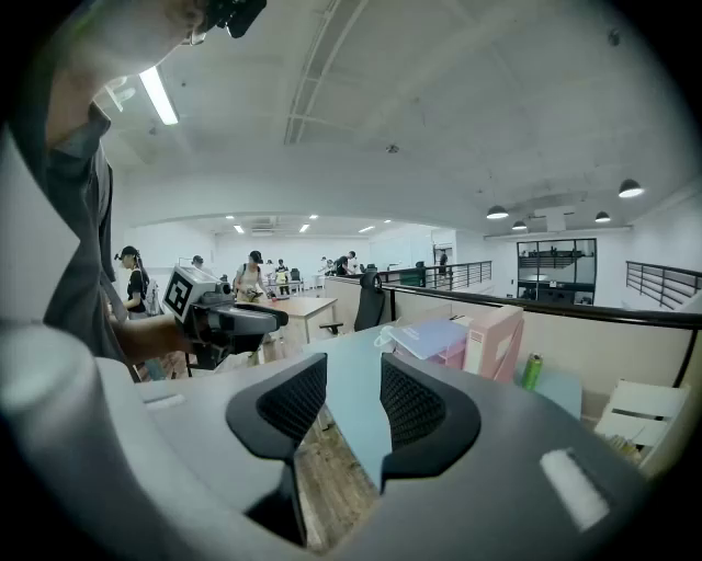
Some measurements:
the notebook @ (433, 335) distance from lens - 0.48 m.
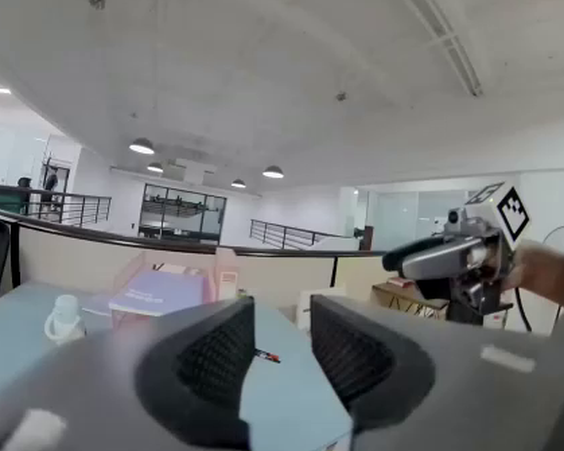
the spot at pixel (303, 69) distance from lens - 2.68 m.
